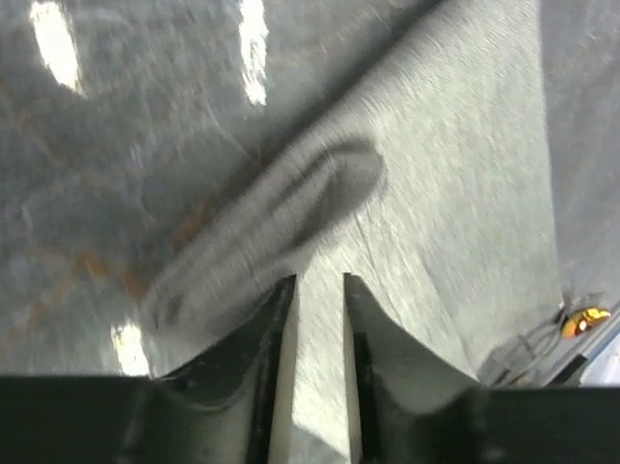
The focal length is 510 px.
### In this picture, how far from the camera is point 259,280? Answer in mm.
roughly 154 millimetres

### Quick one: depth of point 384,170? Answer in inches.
roughly 6.6 inches

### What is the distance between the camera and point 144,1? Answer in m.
roughly 0.106 metres

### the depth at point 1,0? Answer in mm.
roughly 91 millimetres

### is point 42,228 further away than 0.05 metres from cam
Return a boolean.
true

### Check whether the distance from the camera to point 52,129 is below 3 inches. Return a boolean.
false

